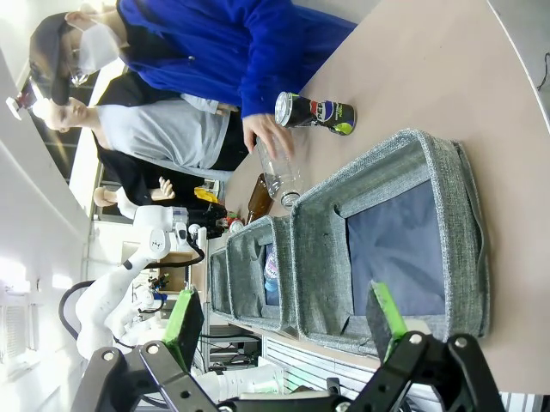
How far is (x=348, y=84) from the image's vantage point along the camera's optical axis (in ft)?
1.754

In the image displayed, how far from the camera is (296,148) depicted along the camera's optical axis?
0.719m

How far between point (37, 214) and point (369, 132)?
3.725 m

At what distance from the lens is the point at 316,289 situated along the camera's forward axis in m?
0.492

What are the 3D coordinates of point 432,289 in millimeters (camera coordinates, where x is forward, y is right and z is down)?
(326, 184, 91)

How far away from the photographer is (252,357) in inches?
96.14

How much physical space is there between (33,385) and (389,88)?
12.738 ft

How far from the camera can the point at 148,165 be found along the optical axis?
1.231 m

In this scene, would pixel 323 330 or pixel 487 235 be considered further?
pixel 323 330

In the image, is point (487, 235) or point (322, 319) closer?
point (487, 235)

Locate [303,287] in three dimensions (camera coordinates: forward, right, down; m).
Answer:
(0.483, 0.044, 0.119)

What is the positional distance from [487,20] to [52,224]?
175.33 inches

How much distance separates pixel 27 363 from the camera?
2.254m

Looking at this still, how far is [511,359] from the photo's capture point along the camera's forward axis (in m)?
0.219

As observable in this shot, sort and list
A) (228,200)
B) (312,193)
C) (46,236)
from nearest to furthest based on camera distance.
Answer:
(312,193) < (228,200) < (46,236)

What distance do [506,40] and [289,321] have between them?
538mm

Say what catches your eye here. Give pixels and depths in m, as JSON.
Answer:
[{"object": "dark can", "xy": [314, 111], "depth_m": 0.481}, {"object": "grey basket", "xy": [447, 197], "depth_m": 0.247}]

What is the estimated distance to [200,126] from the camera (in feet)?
3.937
